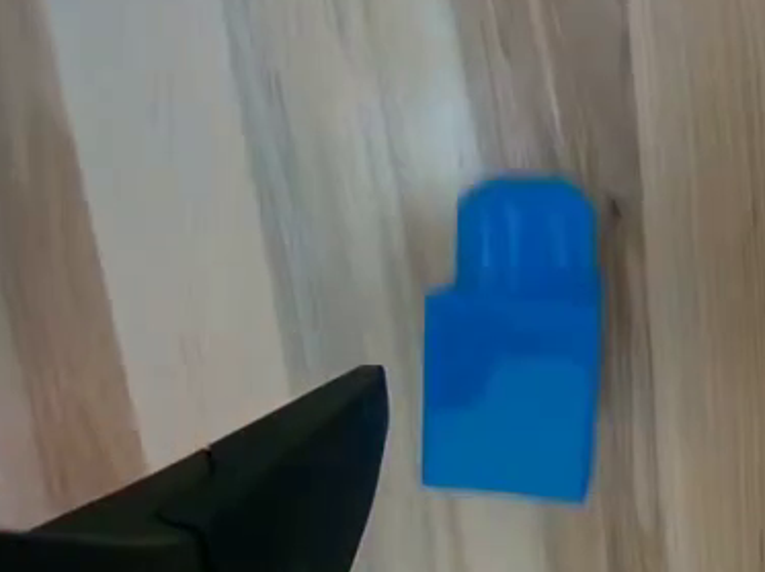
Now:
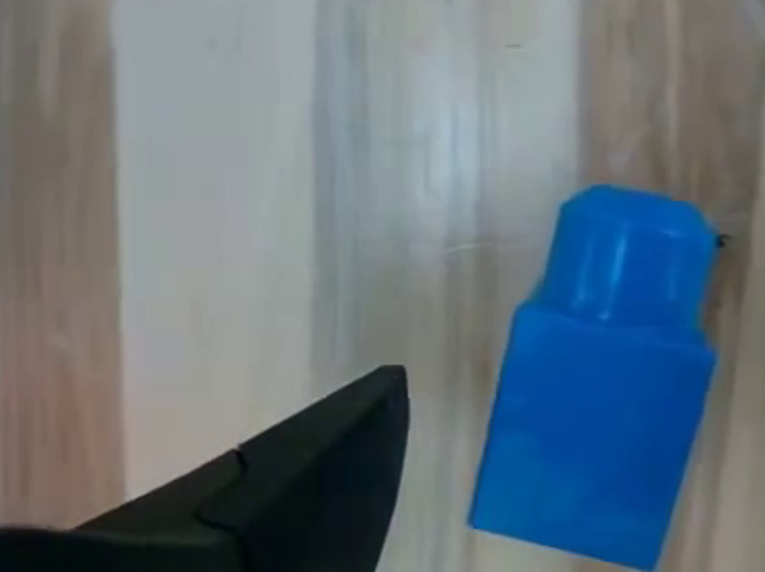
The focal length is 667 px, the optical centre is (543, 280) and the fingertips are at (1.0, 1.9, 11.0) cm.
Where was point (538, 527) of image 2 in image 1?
[480, 476]
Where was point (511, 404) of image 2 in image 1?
[436, 376]
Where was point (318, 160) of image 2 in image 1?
[260, 199]
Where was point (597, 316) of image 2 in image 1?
[501, 292]
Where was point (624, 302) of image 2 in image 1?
[523, 276]
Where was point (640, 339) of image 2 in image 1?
[539, 305]
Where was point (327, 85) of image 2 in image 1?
[254, 130]
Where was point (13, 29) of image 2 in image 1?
out of view
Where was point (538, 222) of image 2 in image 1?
[450, 219]
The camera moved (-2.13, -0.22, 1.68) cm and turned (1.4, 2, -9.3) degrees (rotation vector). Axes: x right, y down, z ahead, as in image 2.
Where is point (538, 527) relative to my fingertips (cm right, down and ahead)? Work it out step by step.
In image 1: (480, 476)
Lens distortion: small
Without the rotation = (480, 476) rotated by (-1.4, -2, 9.3) degrees = (423, 480)
Shift in x = 423 - 538 = -115 px
Pixels from centre = 423 - 543 = -120 px
Depth = (focal length * move right - pixels from centre * move ahead) / shift = (667 * (-2.13) - (-120) * 1.68) / (-115) = (-1420.71 - (-201.6)) / (-115) = -1219.11 / (-115) = 10.6 cm
Right of the camera = (x - centre x) * depth / focal length = (538 - 543) * 10.6 / 667 = -0.1 cm
Down from the camera = (y - centre y) * depth / focal length = (527 - 280) * 10.6 / 667 = 3.9 cm
From the fingertips = (right, down, depth) - fingertips = (-0.1, 3.9, 10.6) - (1.0, 1.9, 11.0) = (-1.1, 2.0, -0.4) cm
Between the fingers? no
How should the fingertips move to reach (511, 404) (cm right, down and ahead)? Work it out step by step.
In image 1: (436, 376)
Lens distortion: small
Without the rotation = (436, 376) rotated by (-1.4, -2, 9.3) degrees = (396, 373)
Shift in x = 396 - 511 = -115 px
Pixels from centre = 396 - 543 = -147 px
Depth = (focal length * move right - pixels from centre * move ahead) / shift = (667 * (-2.13) - (-147) * 1.68) / (-115) = (-1420.71 - (-246.96)) / (-115) = -1173.75 / (-115) = 10.2 cm
Right of the camera = (x - centre x) * depth / focal length = (511 - 543) * 10.2 / 667 = -0.5 cm
Down from the camera = (y - centre y) * depth / focal length = (404 - 280) * 10.2 / 667 = 1.9 cm
From the fingertips = (right, down, depth) - fingertips = (-0.5, 1.9, 10.2) - (1.0, 1.9, 11.0) = (-1.5, 0.0, -0.8) cm
Between the fingers? yes
